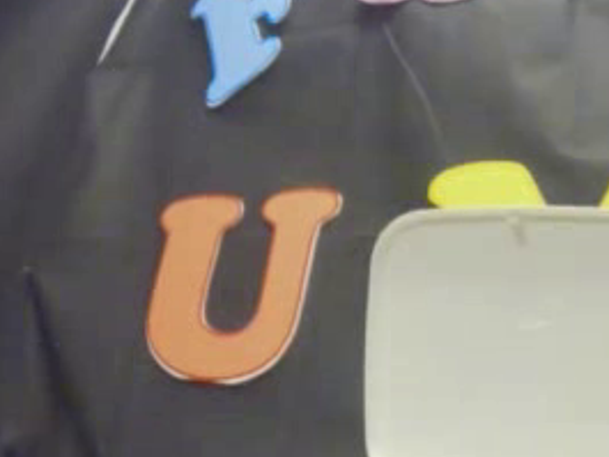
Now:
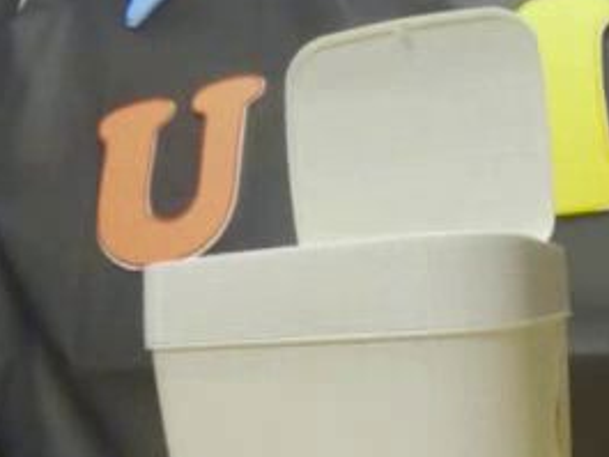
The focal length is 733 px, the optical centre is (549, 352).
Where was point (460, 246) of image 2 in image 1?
out of view
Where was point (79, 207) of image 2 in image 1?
[131, 296]
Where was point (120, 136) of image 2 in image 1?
[183, 229]
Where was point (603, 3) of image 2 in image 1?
out of view
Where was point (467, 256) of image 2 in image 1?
out of view
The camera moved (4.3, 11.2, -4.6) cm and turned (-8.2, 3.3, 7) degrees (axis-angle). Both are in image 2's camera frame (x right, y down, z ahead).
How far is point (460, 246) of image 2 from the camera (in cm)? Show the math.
In image 1: out of view, so can't triangulate
Depth ≈ 30.9 cm
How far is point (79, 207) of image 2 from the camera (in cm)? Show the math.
In image 1: (131, 296)
Lens distortion: too large to triangulate
Depth ≈ 98.0 cm
